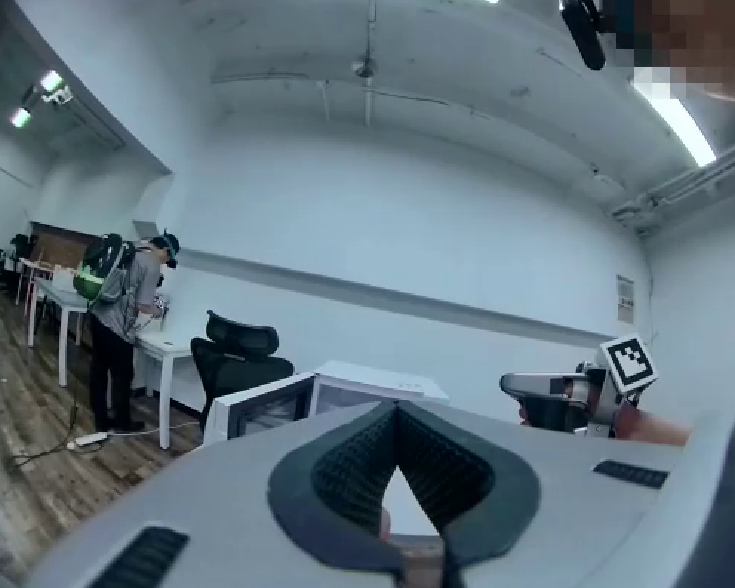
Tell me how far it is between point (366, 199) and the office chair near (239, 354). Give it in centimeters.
~146.9 centimeters
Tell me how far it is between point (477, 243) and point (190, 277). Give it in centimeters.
~258.2 centimeters
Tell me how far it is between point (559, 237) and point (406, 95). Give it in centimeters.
~194.7 centimeters
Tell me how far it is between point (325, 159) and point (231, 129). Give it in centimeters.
~120.5 centimeters
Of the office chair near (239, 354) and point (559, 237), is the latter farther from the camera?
Yep.
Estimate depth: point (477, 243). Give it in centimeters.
Roughly 171.0 centimeters from the viewpoint.
